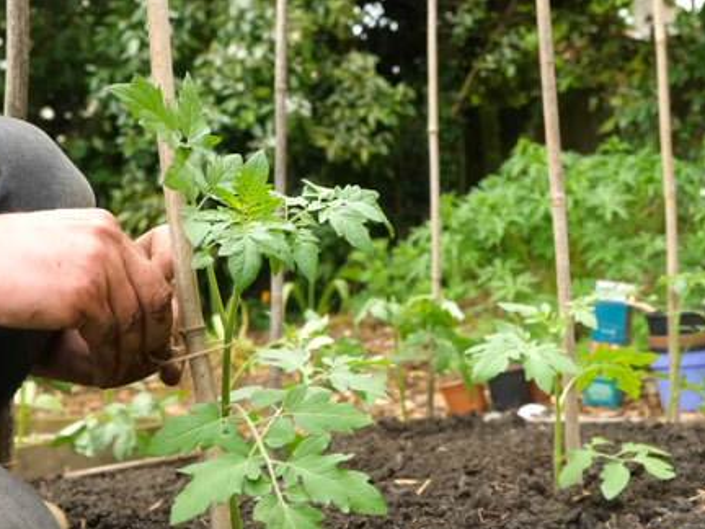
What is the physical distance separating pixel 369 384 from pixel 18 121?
2.07 ft

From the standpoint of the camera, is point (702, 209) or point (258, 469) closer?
point (258, 469)

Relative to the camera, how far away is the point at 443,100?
6.83m

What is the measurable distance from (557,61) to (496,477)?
4.95 m

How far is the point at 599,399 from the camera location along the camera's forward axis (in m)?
3.70

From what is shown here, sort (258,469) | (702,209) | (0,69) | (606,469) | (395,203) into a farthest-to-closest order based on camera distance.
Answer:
(395,203) > (0,69) > (702,209) > (606,469) > (258,469)

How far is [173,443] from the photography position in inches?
41.7

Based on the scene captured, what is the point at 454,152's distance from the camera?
275 inches

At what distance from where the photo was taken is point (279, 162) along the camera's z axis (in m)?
2.29

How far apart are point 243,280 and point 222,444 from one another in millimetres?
186

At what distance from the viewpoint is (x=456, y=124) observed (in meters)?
6.89

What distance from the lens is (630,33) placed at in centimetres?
643

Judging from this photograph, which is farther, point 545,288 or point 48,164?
point 545,288

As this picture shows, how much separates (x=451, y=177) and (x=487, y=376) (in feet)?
18.0

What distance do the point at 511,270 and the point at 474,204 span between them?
35 centimetres

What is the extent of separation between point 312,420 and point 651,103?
5226 millimetres

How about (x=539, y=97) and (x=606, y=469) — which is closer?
(x=606, y=469)

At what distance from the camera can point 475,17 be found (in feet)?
20.7

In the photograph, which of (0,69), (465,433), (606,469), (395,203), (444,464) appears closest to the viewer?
(606,469)

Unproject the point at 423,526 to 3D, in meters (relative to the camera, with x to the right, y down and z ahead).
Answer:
(0.11, 0.41, 1.57)

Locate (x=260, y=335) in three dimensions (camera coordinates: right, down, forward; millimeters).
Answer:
(-560, 431, 6046)

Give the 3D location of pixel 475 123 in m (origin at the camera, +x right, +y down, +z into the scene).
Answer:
(0.88, -1.01, 7.20)

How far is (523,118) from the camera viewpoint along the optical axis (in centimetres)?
712
